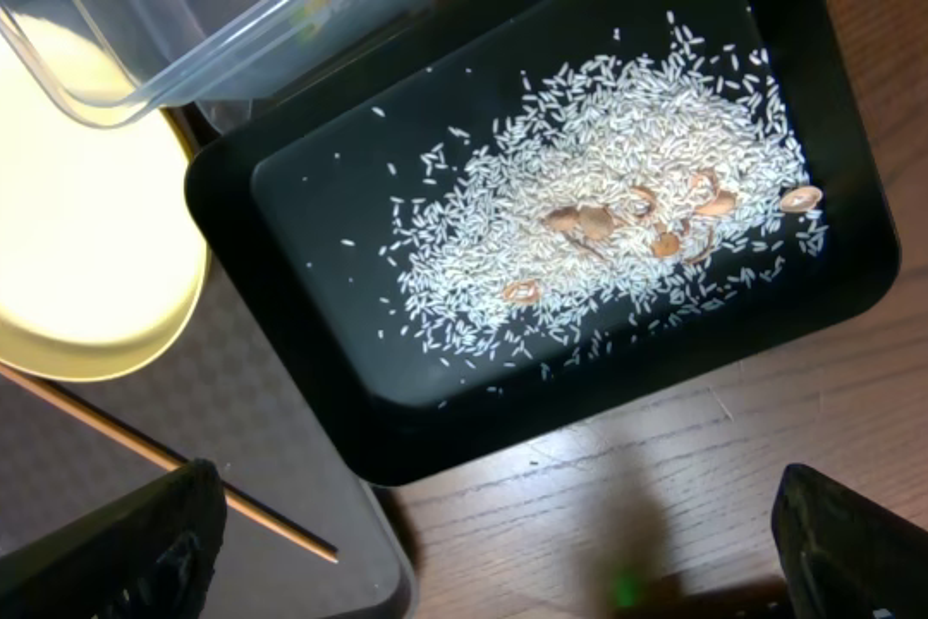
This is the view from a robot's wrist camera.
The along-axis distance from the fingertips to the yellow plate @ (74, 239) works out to 21.7 centimetres.
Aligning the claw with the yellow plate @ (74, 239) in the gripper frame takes 22.9 centimetres to the left and 2.1 centimetres down.
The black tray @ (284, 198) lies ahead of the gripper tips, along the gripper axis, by 20.9 centimetres.
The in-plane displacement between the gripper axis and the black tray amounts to 10.7 centimetres to the left and 0.3 centimetres up.
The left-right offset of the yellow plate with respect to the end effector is 22.9 centimetres to the left.
